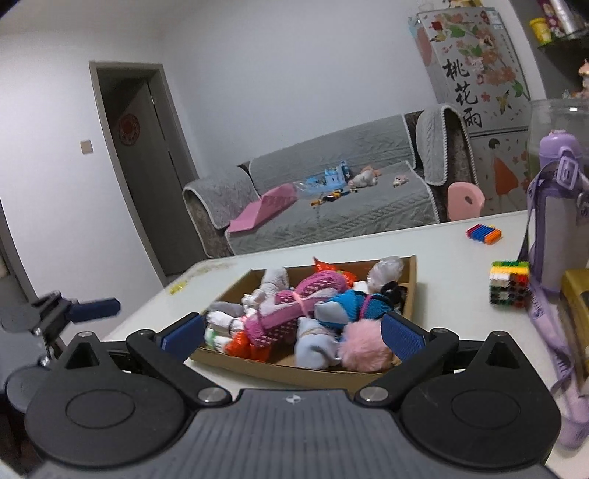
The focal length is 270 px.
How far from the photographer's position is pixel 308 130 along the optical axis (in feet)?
5.935

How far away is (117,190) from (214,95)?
3.560 feet

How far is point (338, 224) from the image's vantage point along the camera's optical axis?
129.3cm

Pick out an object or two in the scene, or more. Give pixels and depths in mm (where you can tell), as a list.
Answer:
- purple strapped bottle (556,221)
- pink pompom (364,350): 247 mm
- shallow cardboard box (413,280): 332 mm
- multicoloured block cube (510,282): 243 mm

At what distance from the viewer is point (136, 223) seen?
160.5 cm

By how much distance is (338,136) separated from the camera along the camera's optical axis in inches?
65.68

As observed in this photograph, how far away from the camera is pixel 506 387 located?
0.047 meters

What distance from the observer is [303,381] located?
0.264 metres

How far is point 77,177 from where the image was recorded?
120.0 centimetres

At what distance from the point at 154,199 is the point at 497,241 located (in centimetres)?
260.5

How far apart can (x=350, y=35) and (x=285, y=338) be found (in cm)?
194.8

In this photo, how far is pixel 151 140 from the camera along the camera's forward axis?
6.766 feet

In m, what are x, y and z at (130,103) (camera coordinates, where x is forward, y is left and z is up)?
(1.936, 1.546, 1.389)

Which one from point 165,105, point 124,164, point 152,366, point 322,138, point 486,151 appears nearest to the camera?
point 152,366

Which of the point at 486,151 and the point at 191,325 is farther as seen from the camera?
the point at 486,151

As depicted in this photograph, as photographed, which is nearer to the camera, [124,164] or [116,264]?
[116,264]

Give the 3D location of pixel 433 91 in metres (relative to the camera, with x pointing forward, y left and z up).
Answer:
(1.406, -0.913, 1.056)

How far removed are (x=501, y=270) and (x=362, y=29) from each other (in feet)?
6.218
